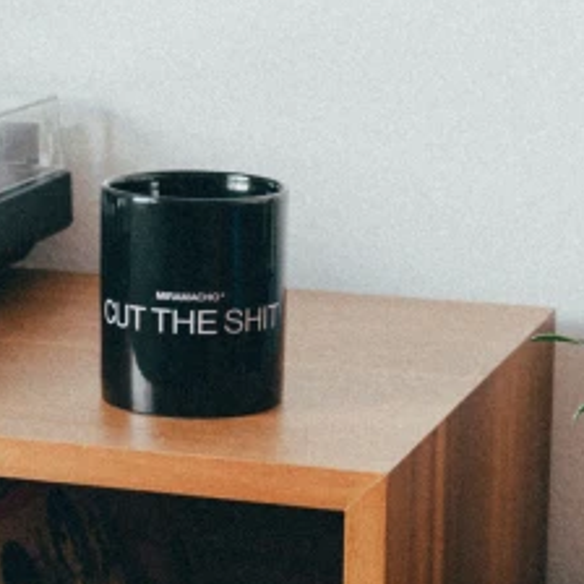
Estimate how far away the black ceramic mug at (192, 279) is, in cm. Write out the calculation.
Endpoints: (190, 170), (190, 420)
Physical size ≈ 10.8 cm
Size in pixels = 420 - 170 = 250 px
Focal length ≈ 2180 px
Depth = focal length × physical size / size in pixels = 2180 × 10.8 / 250 = 94.2 cm
